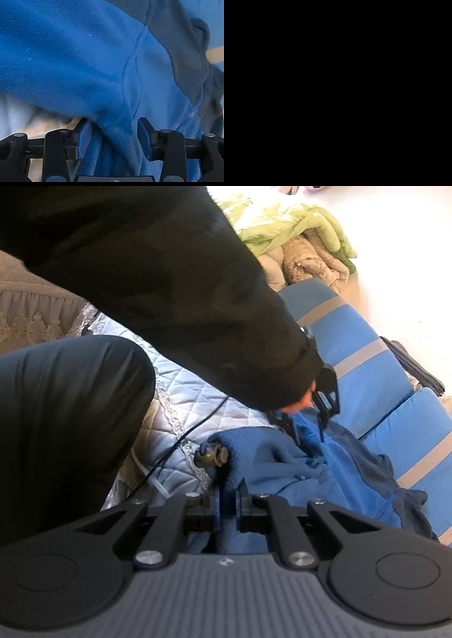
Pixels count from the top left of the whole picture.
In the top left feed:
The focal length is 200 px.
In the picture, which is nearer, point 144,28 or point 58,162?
point 58,162

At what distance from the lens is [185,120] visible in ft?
1.114

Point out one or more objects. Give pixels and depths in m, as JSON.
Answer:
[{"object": "blue fleece garment", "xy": [22, 2], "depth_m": 0.095}]

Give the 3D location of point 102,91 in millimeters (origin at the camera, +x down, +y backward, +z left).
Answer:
(0, -137, 7)

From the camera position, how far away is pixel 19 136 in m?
0.091

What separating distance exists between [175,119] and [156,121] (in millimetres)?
81

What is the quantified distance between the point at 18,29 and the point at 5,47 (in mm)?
12

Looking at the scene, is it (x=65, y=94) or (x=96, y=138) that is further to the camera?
(x=96, y=138)

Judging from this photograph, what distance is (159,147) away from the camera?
0.098 metres

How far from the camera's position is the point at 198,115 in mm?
368

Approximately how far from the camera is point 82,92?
0.126 metres

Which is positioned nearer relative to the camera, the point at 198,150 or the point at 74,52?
the point at 198,150

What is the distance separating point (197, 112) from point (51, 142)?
33.6cm

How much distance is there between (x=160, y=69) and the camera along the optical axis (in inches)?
10.08

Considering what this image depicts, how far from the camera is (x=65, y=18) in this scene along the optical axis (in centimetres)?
12.7

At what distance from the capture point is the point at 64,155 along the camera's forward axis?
0.257 ft

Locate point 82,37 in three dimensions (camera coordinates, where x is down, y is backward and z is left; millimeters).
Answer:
(-38, -137, 21)

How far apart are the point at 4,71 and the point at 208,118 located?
43.5cm
